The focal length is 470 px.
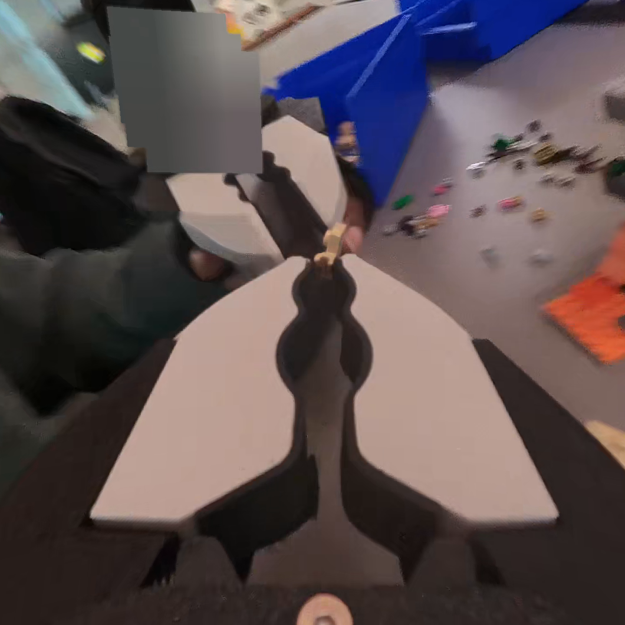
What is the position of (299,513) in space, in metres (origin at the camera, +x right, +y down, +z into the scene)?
(-0.002, 0.032, 0.078)

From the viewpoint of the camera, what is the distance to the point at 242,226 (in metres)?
0.165

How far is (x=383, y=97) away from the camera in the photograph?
1.440 ft

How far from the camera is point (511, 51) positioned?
1.880 ft

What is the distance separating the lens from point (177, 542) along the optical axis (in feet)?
0.209

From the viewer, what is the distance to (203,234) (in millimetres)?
177

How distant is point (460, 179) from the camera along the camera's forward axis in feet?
1.317

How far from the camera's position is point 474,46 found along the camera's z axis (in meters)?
0.590

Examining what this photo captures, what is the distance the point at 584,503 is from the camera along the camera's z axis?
66mm

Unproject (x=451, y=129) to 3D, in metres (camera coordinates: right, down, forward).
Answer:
(0.147, -0.194, 0.486)

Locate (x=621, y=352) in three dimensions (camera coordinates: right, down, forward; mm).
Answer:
(137, 17, 207)

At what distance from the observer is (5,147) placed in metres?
1.172

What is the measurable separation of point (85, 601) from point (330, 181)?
14.3 cm
